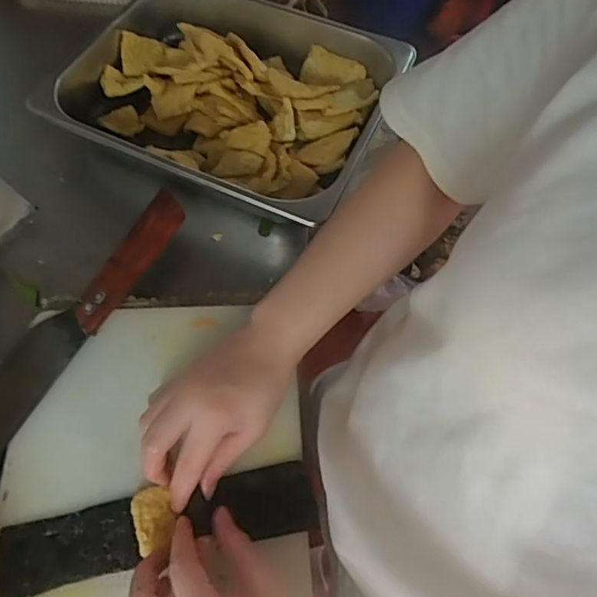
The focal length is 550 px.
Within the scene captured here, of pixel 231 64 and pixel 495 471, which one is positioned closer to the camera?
pixel 495 471

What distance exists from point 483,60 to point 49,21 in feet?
2.046

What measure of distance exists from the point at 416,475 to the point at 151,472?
18.5 cm

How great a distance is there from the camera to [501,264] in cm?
21.1

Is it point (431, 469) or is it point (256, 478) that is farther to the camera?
point (256, 478)

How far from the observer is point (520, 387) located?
0.210 metres

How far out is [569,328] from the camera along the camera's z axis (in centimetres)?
19.4

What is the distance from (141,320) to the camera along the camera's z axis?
18.02 inches

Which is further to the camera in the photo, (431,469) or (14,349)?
(14,349)

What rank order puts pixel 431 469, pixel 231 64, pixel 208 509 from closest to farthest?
pixel 431 469 < pixel 208 509 < pixel 231 64

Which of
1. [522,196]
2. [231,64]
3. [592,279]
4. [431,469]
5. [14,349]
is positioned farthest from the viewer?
[231,64]

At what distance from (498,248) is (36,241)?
0.432 m

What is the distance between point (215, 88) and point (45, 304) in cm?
28.3

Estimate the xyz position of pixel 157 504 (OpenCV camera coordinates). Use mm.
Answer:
(-98, 140, 397)

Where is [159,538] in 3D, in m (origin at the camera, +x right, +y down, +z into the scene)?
(-0.094, 0.158, 0.388)

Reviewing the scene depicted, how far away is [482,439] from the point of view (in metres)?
0.230

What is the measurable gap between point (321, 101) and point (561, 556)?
45.7cm

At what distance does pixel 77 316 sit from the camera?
0.437 meters

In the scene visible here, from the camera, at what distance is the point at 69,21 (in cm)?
66.8

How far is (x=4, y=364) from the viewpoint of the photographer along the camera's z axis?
43.4cm

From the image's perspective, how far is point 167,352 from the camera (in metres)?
0.451

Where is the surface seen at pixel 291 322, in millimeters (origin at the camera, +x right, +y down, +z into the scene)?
(-6, 16, 407)

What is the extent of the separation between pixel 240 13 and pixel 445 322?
1.709 ft
